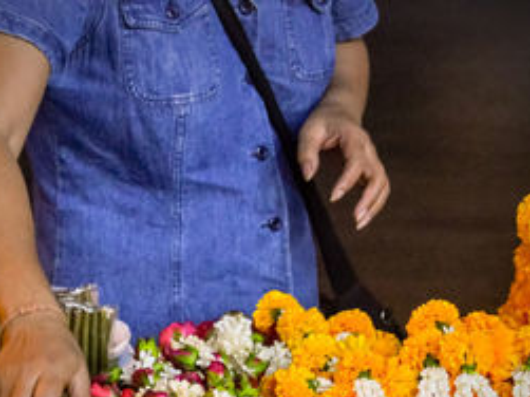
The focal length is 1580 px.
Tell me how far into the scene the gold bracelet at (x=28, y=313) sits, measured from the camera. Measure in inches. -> I'd say 70.5 inches.
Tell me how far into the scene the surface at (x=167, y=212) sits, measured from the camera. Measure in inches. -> I'd say 84.5 inches.
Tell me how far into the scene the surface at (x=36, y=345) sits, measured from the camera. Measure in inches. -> I'd say 68.9 inches.
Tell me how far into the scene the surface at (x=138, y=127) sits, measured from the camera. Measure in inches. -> I'd say 82.3 inches.
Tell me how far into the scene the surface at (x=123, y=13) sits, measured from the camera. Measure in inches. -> I'd say 80.7 inches.
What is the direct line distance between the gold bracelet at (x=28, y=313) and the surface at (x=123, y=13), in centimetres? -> It's about 47.5 centimetres.
